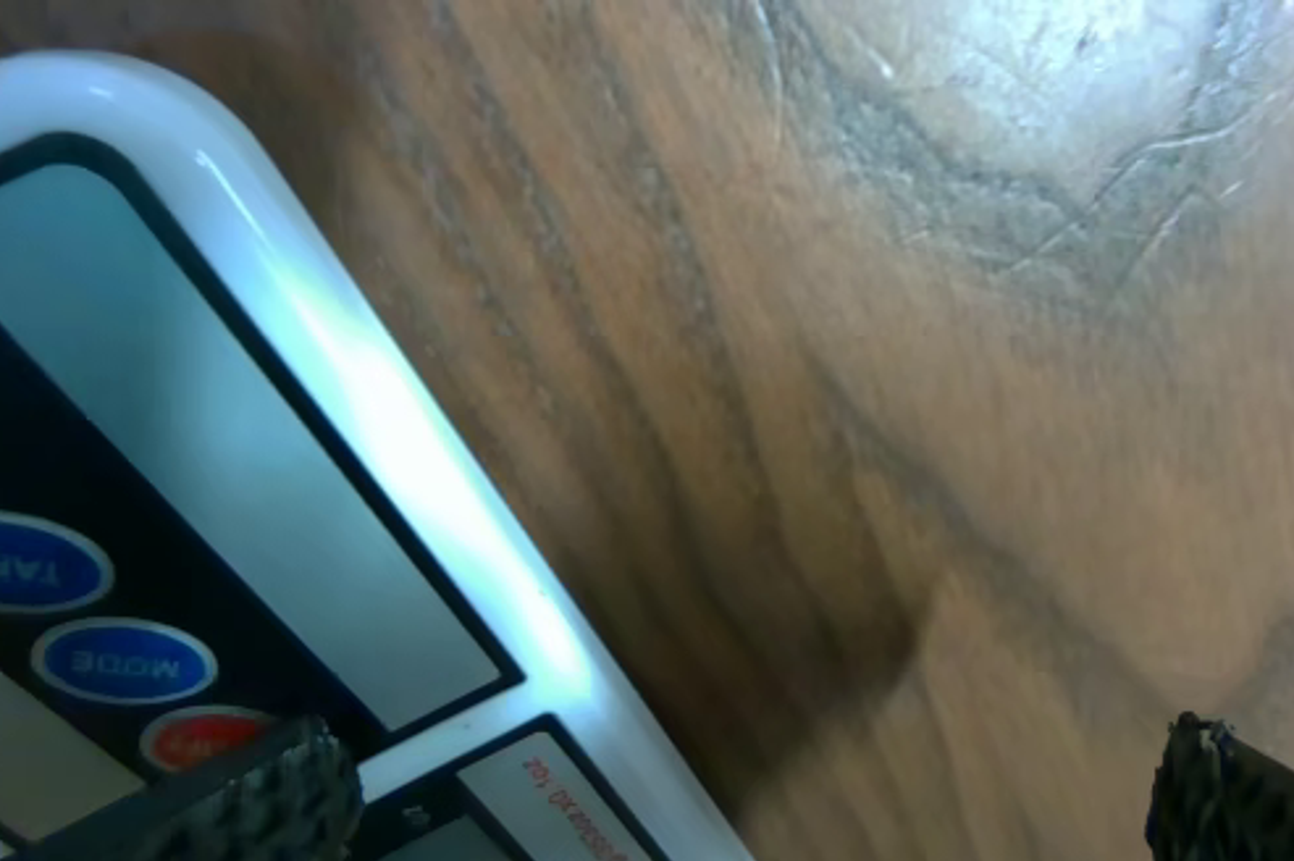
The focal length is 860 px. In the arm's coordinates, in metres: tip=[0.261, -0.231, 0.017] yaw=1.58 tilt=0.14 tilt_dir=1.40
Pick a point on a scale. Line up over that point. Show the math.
Scale: at (229, 555)
Where the gripper would land: (728, 620)
Gap right in the image ~ -0.053 m
Gap up in the image ~ 0.026 m
Image right, in the arm's axes = (cos(yaw), sin(yaw)) = (cos(1.58), sin(1.58)) = (-0.009, 1.000)
Image up, in the arm's axes = (-sin(yaw), cos(yaw)) = (-1.000, -0.009)
Move = gap right * image right + gap up * image up = -0.053 * (-0.009, 1.000) + 0.026 * (-1.000, -0.009) = (-0.026, -0.053) m
Goal = tip + move = (0.261, -0.231) + (-0.026, -0.053) = (0.235, -0.284) m
Length of the move = sqrt((-0.026)**2 + (-0.053)**2) = 0.059 m
Lined up already (within 0.02 m)? 0.059 >= 0.02, so no
